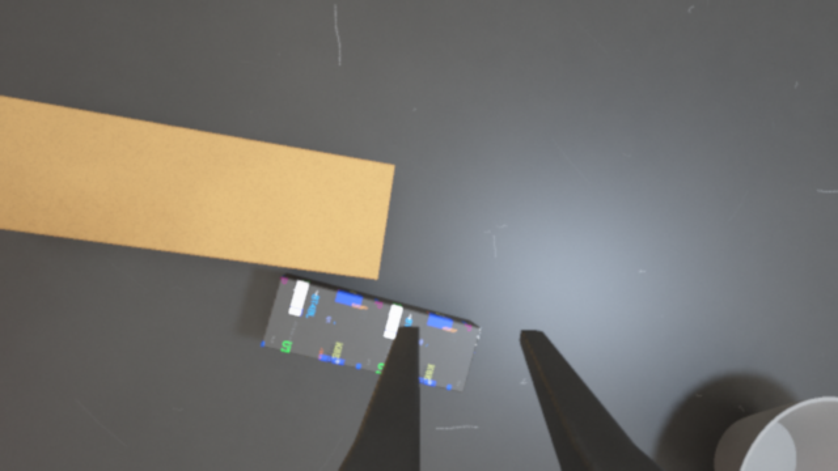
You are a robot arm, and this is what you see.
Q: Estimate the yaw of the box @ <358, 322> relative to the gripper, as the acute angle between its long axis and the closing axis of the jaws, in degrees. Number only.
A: 14
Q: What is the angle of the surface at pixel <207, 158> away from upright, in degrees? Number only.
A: 90
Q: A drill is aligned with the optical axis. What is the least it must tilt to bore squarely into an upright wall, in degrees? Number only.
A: 81
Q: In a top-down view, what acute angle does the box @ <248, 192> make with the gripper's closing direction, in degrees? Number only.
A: 7
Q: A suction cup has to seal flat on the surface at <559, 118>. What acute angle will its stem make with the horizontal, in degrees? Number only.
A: 90
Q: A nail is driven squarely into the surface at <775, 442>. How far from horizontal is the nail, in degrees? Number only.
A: 90
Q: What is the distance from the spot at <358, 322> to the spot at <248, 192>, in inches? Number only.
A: 4
